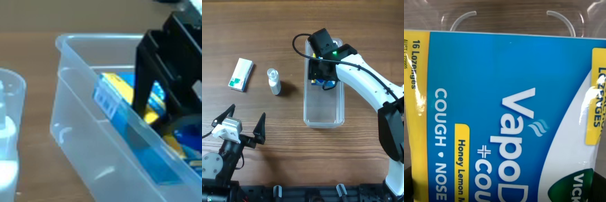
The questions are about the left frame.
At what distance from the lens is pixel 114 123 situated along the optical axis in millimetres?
362

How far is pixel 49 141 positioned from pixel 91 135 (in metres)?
0.071

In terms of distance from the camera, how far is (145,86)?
0.346 m

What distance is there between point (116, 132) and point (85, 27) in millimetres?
414

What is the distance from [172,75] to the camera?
310 millimetres

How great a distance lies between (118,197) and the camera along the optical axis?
361 millimetres

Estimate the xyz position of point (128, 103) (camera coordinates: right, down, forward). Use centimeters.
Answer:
(1.9, 0.1, 36.0)

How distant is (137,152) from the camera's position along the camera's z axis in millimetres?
336

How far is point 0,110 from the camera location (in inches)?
9.28

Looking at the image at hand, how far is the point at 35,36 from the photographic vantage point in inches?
26.79

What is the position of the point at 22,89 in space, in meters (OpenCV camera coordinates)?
(-0.042, -0.006, 0.241)

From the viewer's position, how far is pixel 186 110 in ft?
0.993

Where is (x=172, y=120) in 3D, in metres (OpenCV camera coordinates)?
(0.044, 0.013, 0.314)

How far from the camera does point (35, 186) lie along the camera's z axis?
0.383 metres
